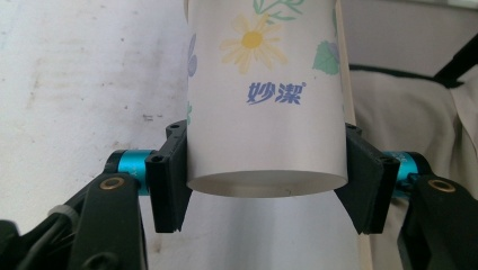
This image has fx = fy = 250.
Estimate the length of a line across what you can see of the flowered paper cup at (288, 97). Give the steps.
Actual size ≈ 4.6 cm
Endpoints: (189, 99), (342, 96)
Size in pixels = √((342 − 189)² + (99 − 96)²) = 153 px
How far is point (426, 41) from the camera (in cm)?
67.9
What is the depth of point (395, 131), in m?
0.35
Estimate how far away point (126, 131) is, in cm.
19.4
